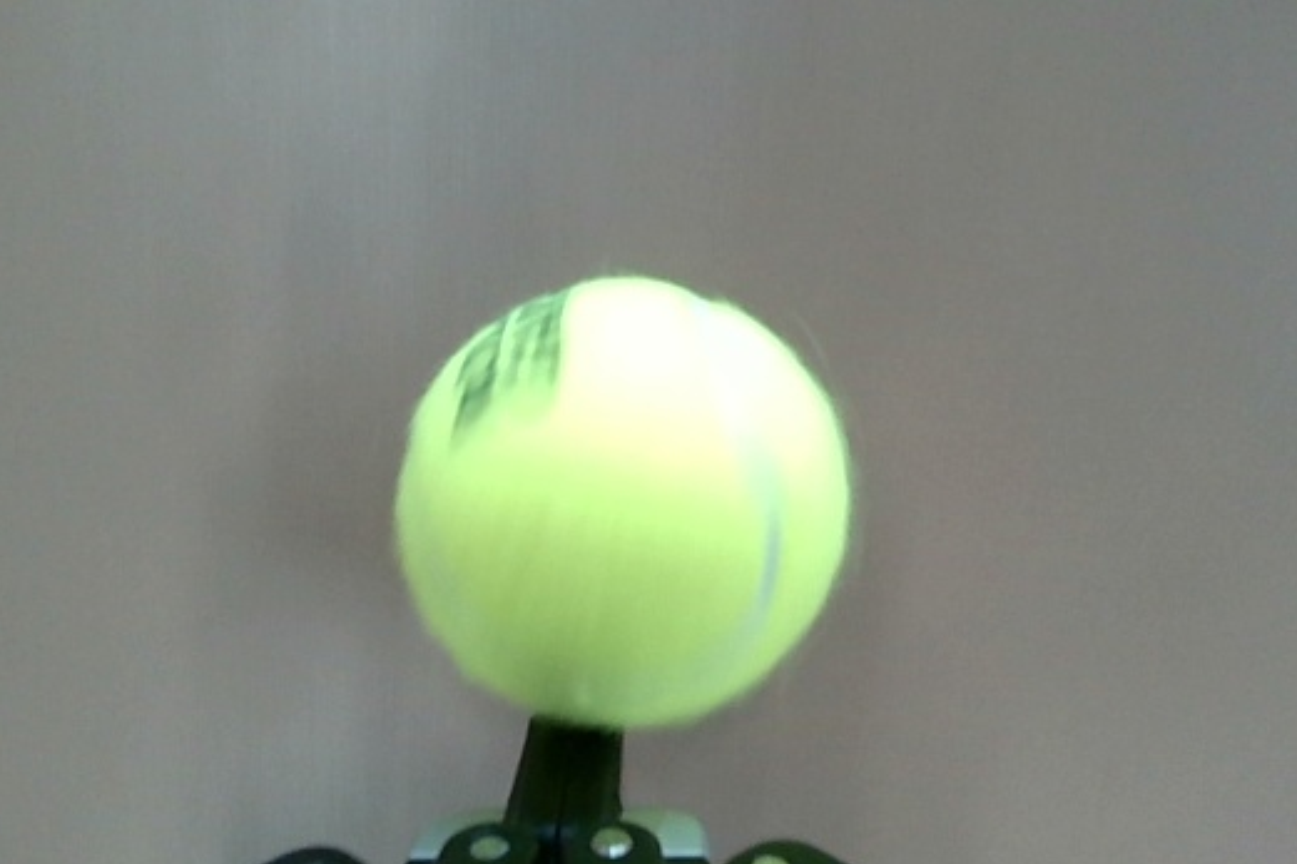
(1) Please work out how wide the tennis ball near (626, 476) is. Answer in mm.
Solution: approximately 67 millimetres
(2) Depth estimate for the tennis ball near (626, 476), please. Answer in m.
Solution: approximately 0.131 metres
